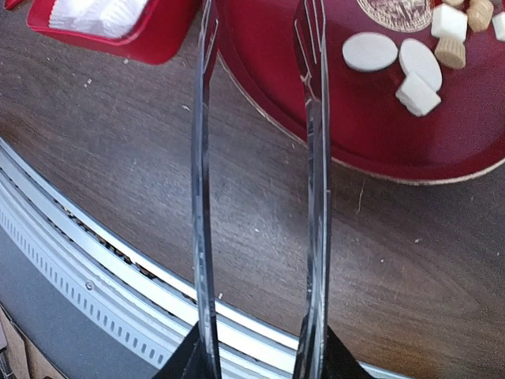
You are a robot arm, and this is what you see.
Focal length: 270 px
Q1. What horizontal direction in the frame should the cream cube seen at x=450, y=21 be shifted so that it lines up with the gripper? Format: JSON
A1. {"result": "left"}

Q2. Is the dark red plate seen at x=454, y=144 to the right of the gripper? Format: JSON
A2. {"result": true}

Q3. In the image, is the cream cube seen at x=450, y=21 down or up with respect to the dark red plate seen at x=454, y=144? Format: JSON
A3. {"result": "up"}

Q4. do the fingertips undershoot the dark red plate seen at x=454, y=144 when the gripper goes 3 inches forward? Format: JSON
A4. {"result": true}

